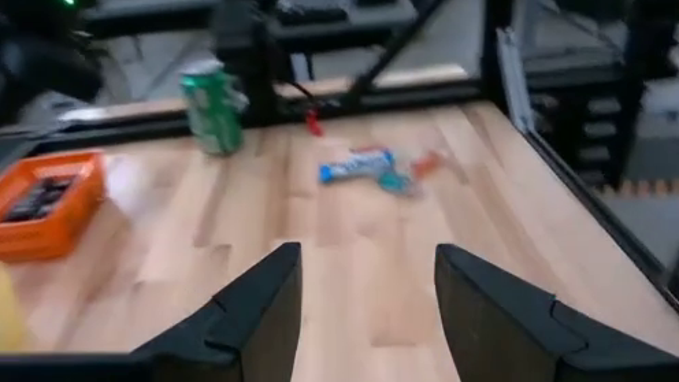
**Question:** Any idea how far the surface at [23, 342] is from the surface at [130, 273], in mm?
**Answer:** ~102 mm

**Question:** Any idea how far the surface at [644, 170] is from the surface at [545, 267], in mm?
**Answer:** ~1958 mm

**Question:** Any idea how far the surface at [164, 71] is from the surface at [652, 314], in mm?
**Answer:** ~3809 mm

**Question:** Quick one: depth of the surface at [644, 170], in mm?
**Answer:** ~1959 mm

